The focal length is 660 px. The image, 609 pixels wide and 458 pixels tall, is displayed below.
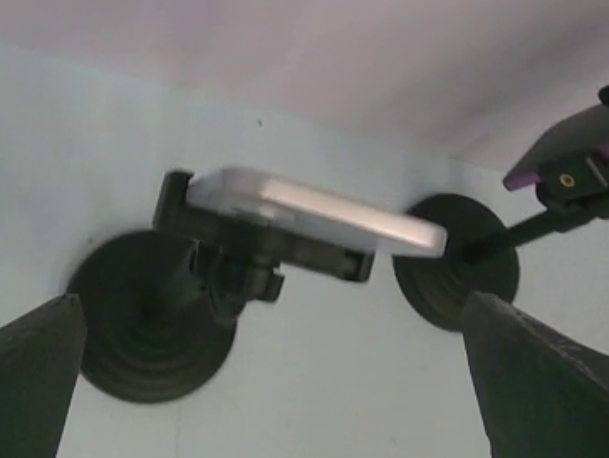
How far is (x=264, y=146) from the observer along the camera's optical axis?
19.65 inches

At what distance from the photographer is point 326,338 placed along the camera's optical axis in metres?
0.476

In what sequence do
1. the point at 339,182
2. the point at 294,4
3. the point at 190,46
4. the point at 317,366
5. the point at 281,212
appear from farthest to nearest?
the point at 339,182 → the point at 317,366 → the point at 190,46 → the point at 294,4 → the point at 281,212

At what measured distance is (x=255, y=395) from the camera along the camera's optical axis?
1.454ft

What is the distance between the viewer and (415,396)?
49.1 cm

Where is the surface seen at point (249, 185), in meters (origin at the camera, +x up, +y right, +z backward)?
(0.012, -0.016, -0.187)

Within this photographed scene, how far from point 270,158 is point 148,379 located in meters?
0.188

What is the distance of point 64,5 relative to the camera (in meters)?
0.400

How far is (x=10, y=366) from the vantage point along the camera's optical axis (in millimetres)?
108

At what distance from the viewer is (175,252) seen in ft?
1.419

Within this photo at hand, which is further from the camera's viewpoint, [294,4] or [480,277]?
[480,277]

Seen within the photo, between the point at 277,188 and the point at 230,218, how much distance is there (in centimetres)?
5.0

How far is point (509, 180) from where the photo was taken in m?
0.404

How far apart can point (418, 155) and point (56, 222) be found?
295mm

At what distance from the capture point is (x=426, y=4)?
15.00 inches

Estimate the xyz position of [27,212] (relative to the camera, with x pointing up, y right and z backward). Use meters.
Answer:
(0.011, -0.179, -0.416)

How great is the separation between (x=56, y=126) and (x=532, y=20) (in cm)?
31.3

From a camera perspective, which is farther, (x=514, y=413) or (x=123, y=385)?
(x=123, y=385)

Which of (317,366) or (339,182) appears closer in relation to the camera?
(317,366)

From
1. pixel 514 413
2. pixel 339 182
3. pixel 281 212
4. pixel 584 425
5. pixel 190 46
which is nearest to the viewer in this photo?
pixel 584 425

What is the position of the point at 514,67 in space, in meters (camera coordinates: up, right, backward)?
(0.106, 0.137, -0.433)

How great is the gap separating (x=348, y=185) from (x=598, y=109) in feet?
0.639

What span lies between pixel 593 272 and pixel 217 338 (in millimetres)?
360
